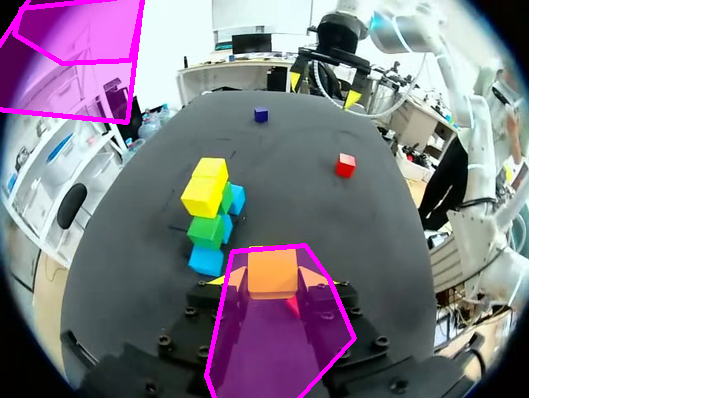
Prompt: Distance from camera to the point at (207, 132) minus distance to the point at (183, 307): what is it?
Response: 9.3 in

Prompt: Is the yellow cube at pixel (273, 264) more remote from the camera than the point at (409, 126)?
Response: no

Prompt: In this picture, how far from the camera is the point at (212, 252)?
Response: 7.2 in

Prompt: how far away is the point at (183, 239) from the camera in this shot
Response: 8.8 in

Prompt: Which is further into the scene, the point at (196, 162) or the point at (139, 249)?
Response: the point at (196, 162)

